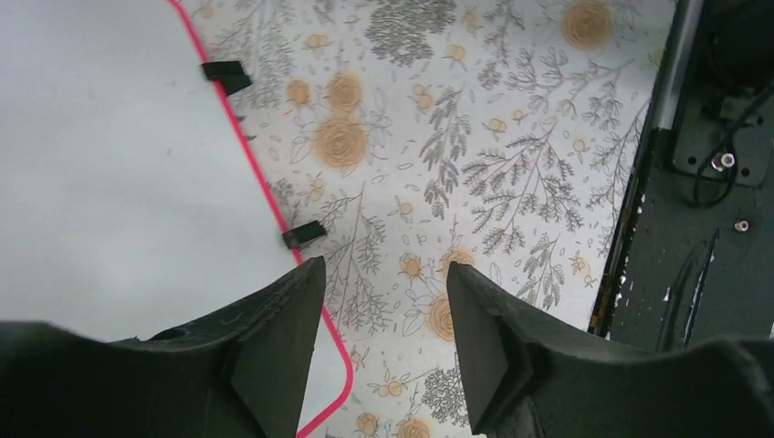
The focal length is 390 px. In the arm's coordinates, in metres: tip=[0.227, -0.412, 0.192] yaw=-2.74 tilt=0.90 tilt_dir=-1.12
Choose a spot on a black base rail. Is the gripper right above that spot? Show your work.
Black base rail: pixel (694, 229)
Spot straight below the gripper: (399, 251)
Offset right in the image ≈ 0.236 m
Offset up in the image ≈ 0.017 m
Image right, in the arm's axes = (cos(yaw), sin(yaw)) = (cos(-2.74), sin(-2.74)) = (-0.920, -0.391)
Image up, in the arm's axes = (-sin(yaw), cos(yaw)) = (0.391, -0.920)
Move = offset right × image right + offset up × image up = 0.236 × (-0.920, -0.391) + 0.017 × (0.391, -0.920) = (-0.210, -0.108) m
Goal = tip + move = (0.227, -0.412) + (-0.210, -0.108) = (0.017, -0.520) m
Length of the move = √((-0.210)² + (-0.108)²) = 0.236 m
Lined up (within 0.02 m)? 0.236 ≥ 0.02, so no
